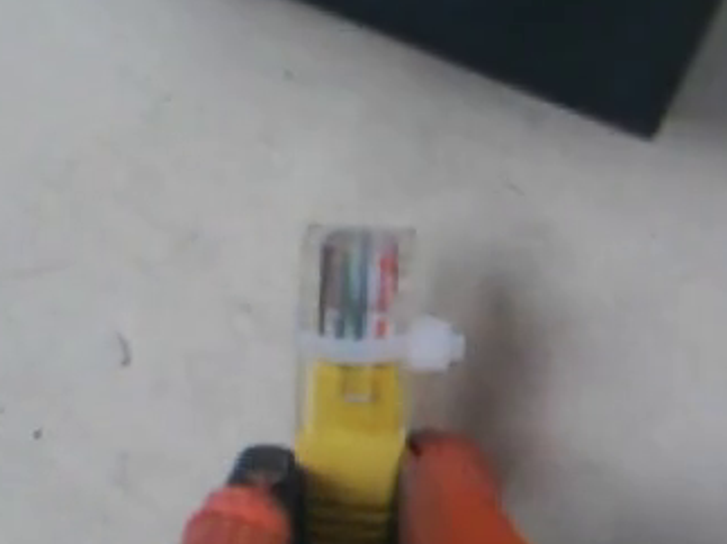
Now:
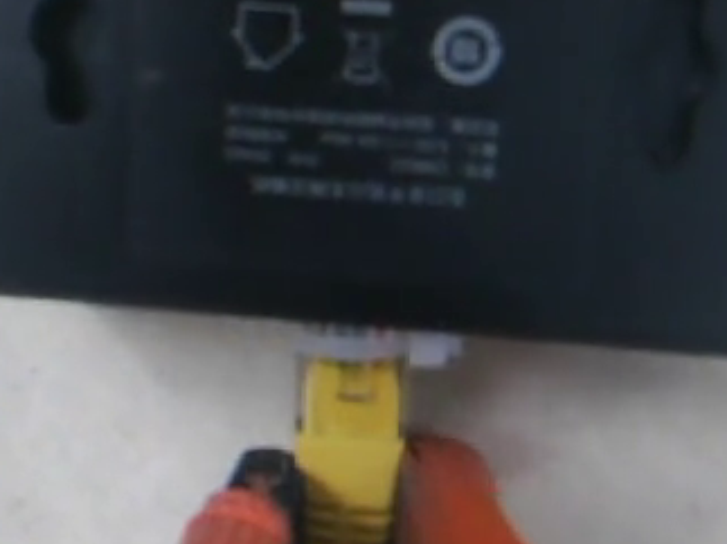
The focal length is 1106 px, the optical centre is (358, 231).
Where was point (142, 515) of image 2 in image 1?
[307, 222]
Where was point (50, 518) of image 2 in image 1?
[220, 245]
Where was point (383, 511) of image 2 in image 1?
moved
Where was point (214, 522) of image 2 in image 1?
on the gripper
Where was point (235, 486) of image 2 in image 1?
on the gripper
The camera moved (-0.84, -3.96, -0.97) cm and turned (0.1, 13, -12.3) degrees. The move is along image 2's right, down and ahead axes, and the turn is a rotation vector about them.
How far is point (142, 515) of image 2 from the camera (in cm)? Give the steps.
Same point in image 1: (307, 222)
Lens distortion: small
Without the rotation = (307, 222) rotated by (-0.1, -13, 12.3) degrees = (53, 185)
Shift in y = 185 − 515 = -330 px
Pixels from centre = 185 − 231 = -46 px
Depth = (focal length × move down − pixels from centre × move ahead) ÷ shift = (1106 × (-3.96) − (-46) × (-0.97)) ÷ (-330) = (-4379.76 − 44.62) ÷ (-330) = -4424.38 ÷ (-330) = 13.4 cm
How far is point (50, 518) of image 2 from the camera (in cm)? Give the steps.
Same point in image 1: (220, 245)
Lens distortion: small
Without the rotation = (220, 245) rotated by (-0.1, -13, 12.3) degrees = (-45, 188)
Shift in y = 188 − 518 = -330 px
Pixels from centre = 188 − 231 = -43 px
Depth = (focal length × move down − pixels from centre × move ahead) ÷ shift = (1106 × (-3.96) − (-43) × (-0.97)) ÷ (-330) = (-4379.76 − 41.71) ÷ (-330) = -4421.47 ÷ (-330) = 13.4 cm
